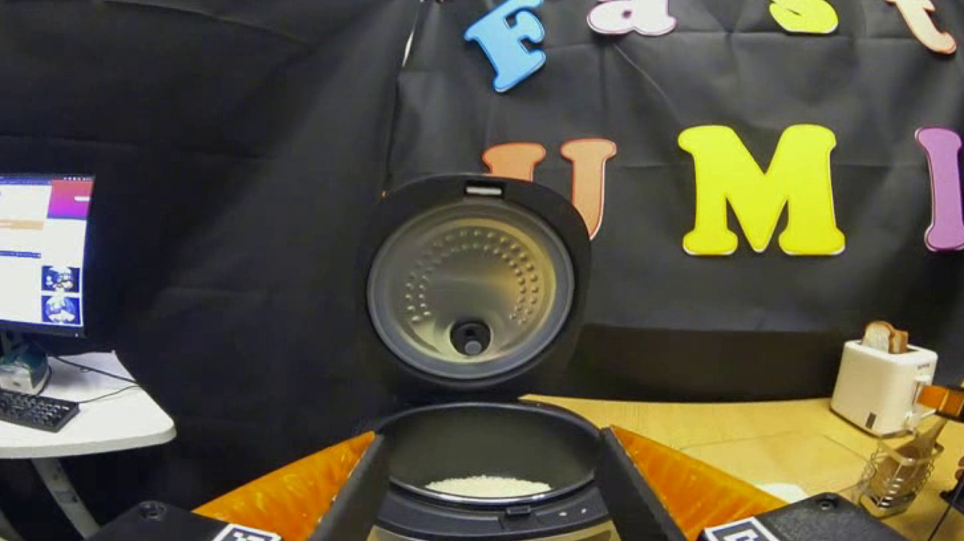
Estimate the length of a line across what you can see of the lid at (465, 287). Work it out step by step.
Physical size ≈ 19.4 cm
Opposite edges: (361, 287), (584, 287)
Size in the image = 584 - 361 = 223 px
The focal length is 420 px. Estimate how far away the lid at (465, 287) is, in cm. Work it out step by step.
Distance from the camera = focal length · physical size / size in the image = 420 · 19.4 / 223 = 36.5 cm
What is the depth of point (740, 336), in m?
0.688
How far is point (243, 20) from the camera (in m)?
0.703
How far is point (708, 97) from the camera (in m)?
0.713
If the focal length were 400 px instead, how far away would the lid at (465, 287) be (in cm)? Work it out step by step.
Distance from the camera = focal length · physical size / size in the image = 400 · 19.4 / 223 = 34.8 cm
